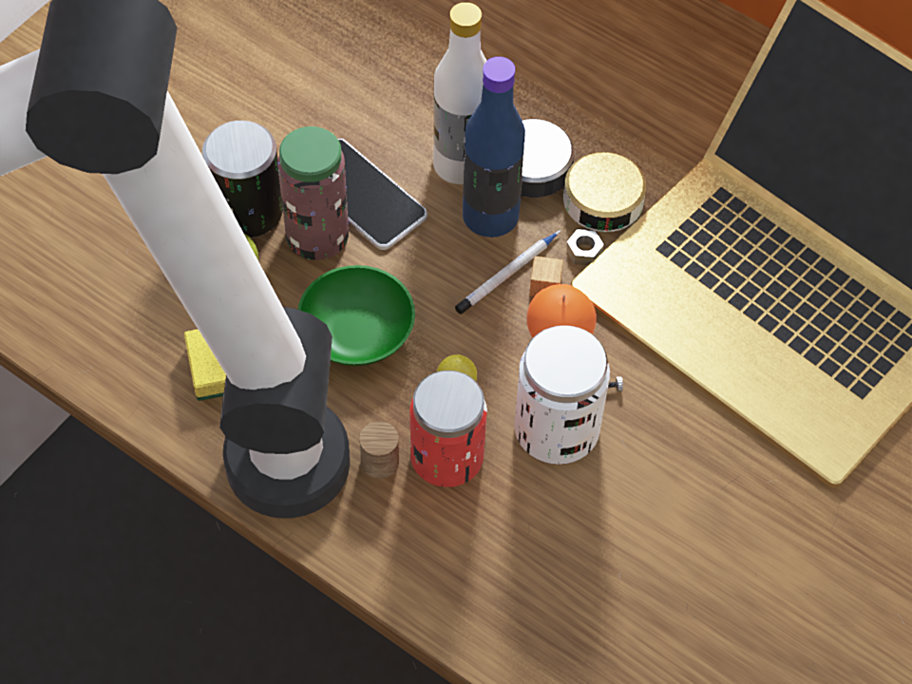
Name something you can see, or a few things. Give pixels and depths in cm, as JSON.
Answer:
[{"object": "cylinder", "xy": [379, 449], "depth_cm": 165.0}, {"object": "phone", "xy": [377, 201], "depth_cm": 185.1}]

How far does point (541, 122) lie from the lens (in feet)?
6.161

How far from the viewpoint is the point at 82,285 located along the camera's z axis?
5.900 feet

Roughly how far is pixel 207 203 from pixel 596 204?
60.4cm

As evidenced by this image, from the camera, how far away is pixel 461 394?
1.610m

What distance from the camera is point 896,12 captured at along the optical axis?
1.865 meters

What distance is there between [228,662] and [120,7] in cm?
135.0

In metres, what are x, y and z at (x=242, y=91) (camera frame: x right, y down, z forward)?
(-0.235, -0.276, 1.938)

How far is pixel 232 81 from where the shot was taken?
1.946 m

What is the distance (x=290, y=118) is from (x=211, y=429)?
39.4 cm

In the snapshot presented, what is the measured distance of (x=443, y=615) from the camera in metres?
1.613

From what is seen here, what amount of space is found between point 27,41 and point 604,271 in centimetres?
70.6

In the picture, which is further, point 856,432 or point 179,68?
point 179,68

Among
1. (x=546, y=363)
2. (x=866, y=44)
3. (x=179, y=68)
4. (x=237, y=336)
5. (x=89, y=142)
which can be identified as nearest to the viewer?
(x=89, y=142)

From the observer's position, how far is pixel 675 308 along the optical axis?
1.782 meters

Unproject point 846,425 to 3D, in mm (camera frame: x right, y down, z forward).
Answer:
(381, 81, 1713)

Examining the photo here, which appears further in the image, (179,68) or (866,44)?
(179,68)

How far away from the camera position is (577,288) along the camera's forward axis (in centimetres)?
174.4
